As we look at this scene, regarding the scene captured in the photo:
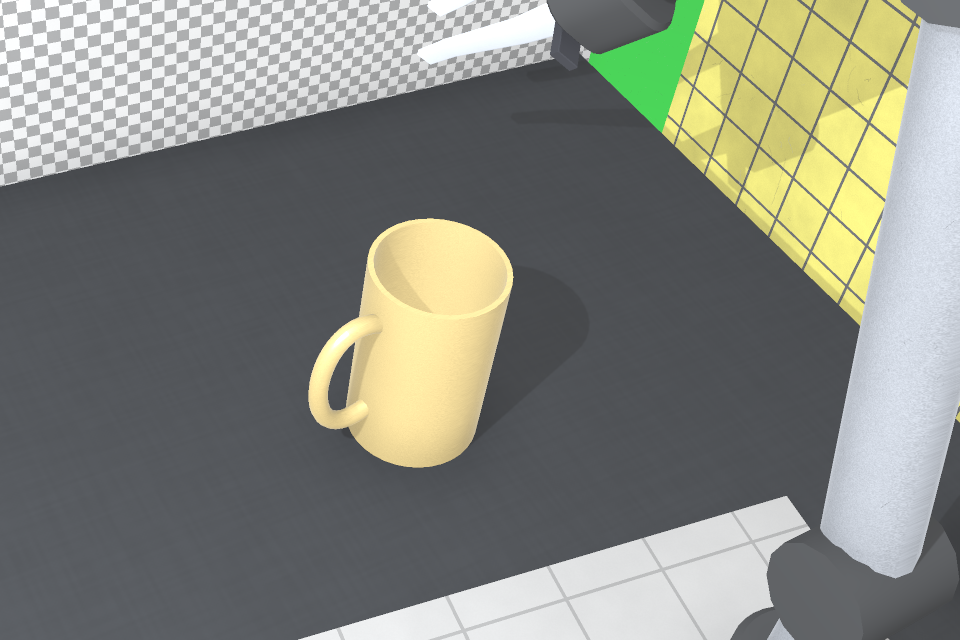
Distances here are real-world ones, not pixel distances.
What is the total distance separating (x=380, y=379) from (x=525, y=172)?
0.936 ft

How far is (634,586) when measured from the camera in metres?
0.711

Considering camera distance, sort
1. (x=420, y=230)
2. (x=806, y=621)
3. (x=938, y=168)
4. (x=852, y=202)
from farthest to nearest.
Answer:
(x=852, y=202) → (x=420, y=230) → (x=806, y=621) → (x=938, y=168)

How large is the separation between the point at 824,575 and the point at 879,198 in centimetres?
52.8

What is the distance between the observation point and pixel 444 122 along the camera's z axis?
0.971 metres

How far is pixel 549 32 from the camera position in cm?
70.3

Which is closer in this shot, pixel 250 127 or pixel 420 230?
pixel 420 230

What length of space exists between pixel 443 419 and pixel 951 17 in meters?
0.361

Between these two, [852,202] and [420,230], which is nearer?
[420,230]

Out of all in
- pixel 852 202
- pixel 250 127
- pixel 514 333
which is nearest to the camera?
pixel 514 333

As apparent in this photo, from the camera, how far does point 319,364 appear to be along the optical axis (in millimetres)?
677

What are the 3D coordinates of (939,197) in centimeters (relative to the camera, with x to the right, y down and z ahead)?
(16.1, -4.3, 48.0)

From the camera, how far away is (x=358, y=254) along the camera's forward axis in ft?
2.816

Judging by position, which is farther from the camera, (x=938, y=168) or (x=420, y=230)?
(x=420, y=230)

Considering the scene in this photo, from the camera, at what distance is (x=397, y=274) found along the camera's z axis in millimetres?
733

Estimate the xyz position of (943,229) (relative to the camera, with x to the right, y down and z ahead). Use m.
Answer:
(0.164, -0.032, 0.486)

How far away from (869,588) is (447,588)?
0.721 ft

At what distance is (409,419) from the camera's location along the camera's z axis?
28.26 inches

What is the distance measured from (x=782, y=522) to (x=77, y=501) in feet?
1.239

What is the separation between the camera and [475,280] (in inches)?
28.86

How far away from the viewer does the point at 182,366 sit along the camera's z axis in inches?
30.27

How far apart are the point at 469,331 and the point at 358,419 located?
0.091 meters

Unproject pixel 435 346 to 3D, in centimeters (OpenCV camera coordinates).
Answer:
(-2.2, 1.3, 67.9)
